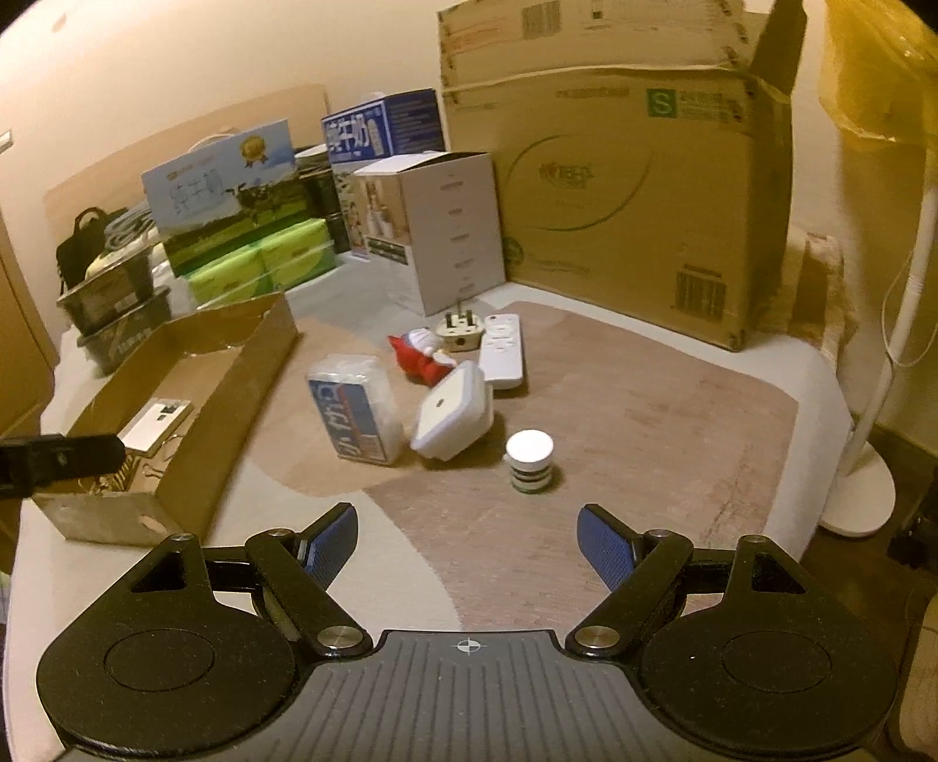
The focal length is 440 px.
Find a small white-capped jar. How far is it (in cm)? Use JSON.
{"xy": [530, 461], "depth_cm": 27.7}
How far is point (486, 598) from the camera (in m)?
0.236
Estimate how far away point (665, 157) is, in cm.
32.5
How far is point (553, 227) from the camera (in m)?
0.474
